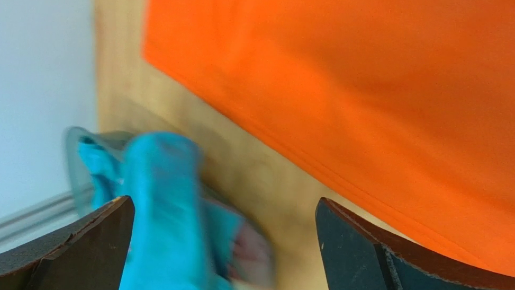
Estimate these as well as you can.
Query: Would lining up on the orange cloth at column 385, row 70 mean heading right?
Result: yes
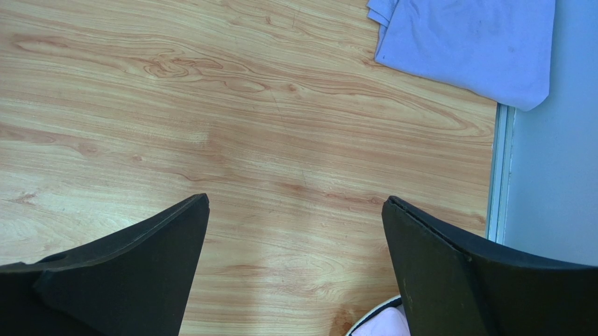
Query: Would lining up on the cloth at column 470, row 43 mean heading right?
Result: yes
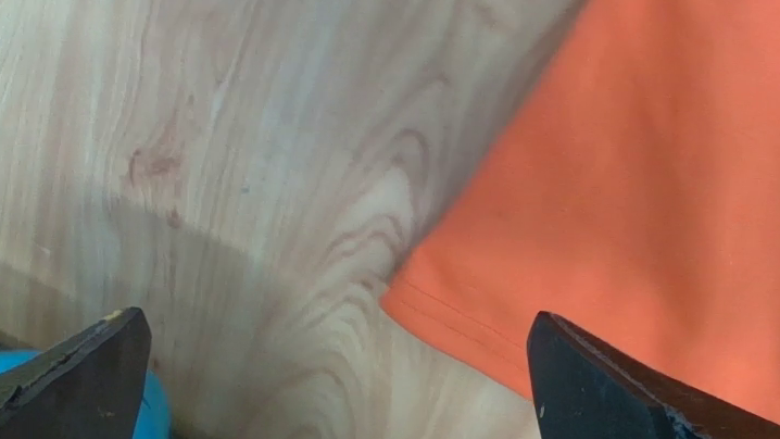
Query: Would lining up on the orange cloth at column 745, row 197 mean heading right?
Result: yes
